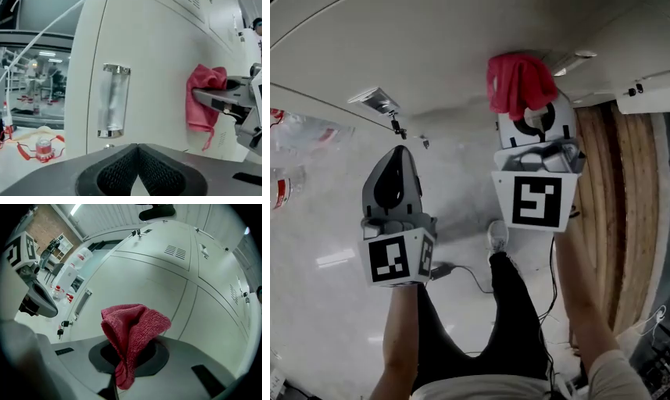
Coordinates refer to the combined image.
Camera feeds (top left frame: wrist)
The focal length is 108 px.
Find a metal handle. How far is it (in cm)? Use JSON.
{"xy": [114, 99], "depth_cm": 15.4}
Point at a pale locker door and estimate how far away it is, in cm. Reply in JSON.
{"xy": [153, 45], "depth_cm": 17.6}
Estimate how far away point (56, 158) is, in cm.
31.8
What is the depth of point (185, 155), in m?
0.075
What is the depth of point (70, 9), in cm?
42.5
